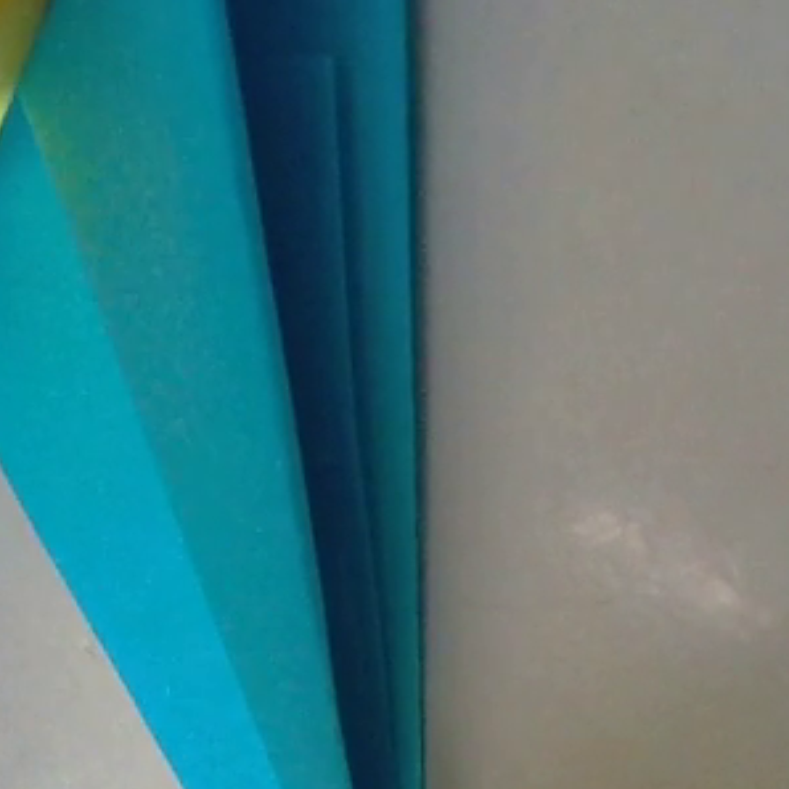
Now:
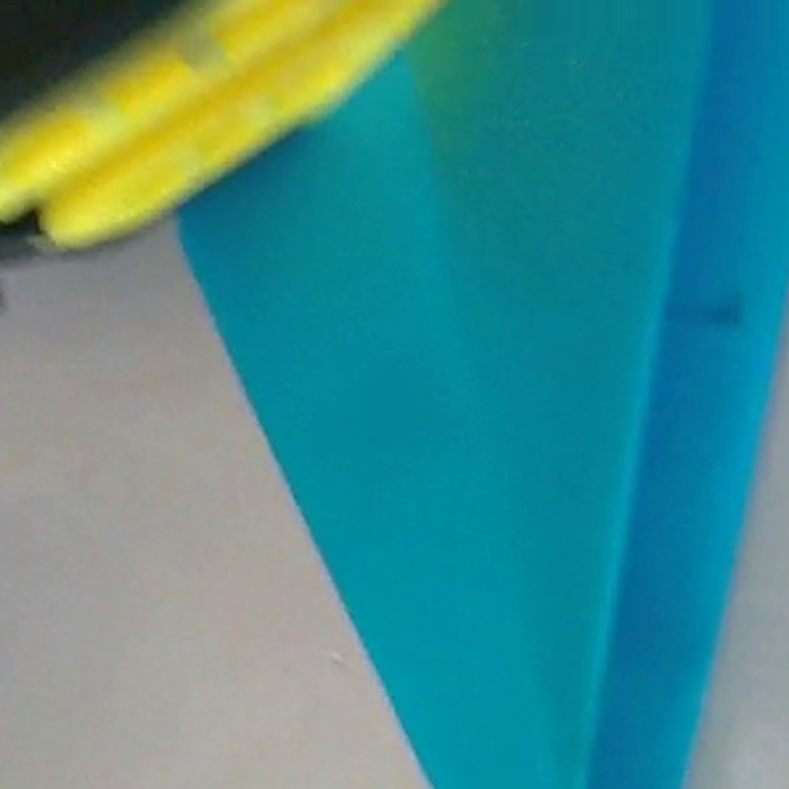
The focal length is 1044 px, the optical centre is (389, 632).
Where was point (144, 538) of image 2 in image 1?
out of view
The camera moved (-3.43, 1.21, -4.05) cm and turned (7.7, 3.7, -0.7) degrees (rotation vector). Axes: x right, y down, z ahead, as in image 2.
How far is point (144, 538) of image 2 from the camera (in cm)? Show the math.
In image 1: out of view, so can't triangulate
Estimated depth: about 18.8 cm
